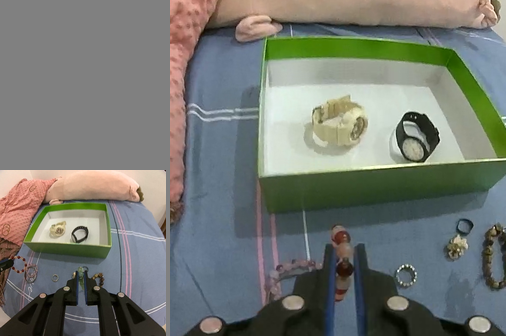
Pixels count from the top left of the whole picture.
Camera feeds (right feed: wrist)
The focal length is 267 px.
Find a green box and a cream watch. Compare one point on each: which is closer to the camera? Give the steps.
Green box: at (386, 186), depth ~ 24.8 cm
Cream watch: at (338, 124), depth ~ 28.0 cm
Comparison: 24.8 < 28.0
Closer: green box
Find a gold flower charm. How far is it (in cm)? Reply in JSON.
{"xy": [456, 245], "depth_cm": 25.5}
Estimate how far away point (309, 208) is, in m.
0.262
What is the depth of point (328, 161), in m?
0.297
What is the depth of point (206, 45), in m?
0.382
